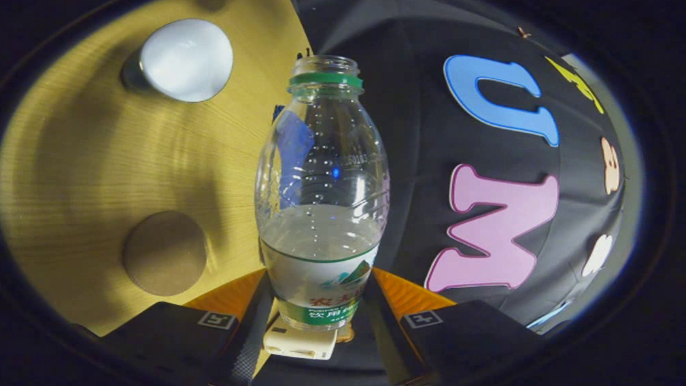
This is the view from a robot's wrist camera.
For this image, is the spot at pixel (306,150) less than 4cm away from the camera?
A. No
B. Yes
A
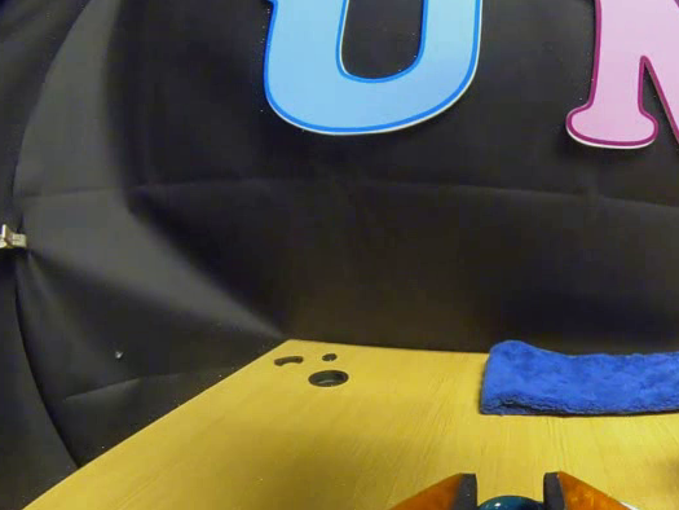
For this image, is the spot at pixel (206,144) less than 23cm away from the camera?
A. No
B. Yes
A
